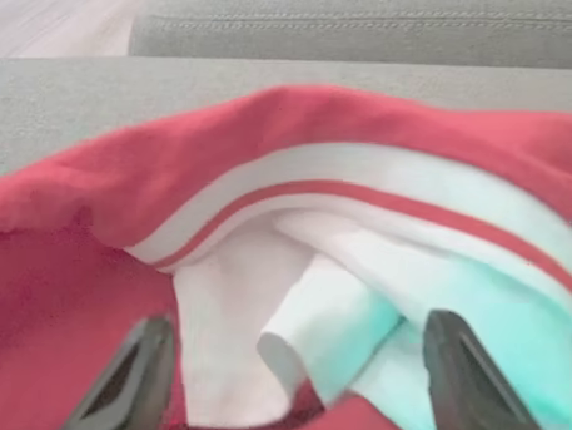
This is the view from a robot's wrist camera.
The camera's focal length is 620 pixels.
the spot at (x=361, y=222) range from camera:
13.7 centimeters
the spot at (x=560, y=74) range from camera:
32.0 centimeters
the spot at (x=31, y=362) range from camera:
15.3 centimeters
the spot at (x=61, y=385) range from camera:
15.2 centimeters
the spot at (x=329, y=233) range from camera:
13.8 centimeters
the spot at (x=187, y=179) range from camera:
14.2 centimeters
